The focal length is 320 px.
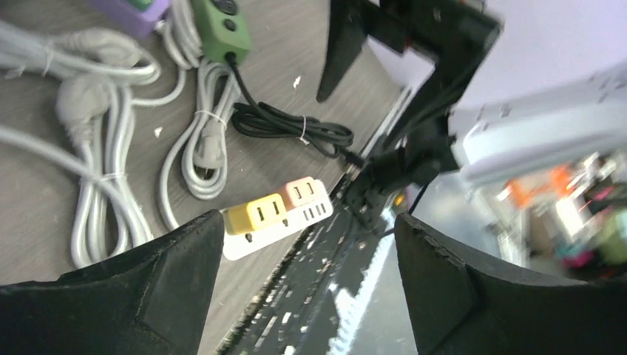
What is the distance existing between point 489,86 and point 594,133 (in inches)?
13.23

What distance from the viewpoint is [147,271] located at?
8.1 centimetres

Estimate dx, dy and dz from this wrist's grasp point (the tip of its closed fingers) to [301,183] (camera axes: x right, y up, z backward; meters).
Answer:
(-0.009, 0.014, -0.172)

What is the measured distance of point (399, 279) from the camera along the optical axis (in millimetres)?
490

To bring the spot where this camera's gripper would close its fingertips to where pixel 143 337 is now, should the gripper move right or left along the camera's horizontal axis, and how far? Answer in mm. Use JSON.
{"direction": "left", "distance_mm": 40}

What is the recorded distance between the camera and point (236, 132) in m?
0.382

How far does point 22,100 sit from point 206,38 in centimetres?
17.1

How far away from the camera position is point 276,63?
46.7cm

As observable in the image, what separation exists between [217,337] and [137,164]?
0.581ft

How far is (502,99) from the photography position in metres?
0.658

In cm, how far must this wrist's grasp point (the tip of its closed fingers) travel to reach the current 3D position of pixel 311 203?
23.4

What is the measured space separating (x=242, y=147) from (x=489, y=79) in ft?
1.785

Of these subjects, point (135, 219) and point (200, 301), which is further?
point (135, 219)

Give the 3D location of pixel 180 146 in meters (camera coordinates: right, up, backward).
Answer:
(-0.134, 0.033, -0.321)

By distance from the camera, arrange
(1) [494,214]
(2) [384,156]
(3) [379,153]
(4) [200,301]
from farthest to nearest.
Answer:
1. (1) [494,214]
2. (3) [379,153]
3. (2) [384,156]
4. (4) [200,301]

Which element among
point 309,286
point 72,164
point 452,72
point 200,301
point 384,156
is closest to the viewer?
point 200,301

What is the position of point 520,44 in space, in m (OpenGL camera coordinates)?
(0.387, 0.252, -0.588)

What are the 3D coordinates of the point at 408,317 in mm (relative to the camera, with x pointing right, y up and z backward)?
(142, -205, -474)

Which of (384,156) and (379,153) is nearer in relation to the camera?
(384,156)

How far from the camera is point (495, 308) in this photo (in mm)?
66

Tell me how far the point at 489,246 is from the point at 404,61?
472mm

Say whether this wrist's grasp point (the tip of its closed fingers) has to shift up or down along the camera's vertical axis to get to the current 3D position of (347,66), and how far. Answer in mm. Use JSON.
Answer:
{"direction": "up", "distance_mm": 120}

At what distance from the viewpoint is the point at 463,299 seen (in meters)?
0.080

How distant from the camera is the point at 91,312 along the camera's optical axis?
6.0 cm

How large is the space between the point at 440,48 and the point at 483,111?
214 millimetres

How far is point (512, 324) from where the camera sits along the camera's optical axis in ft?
0.200

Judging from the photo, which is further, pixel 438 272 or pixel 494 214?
pixel 494 214
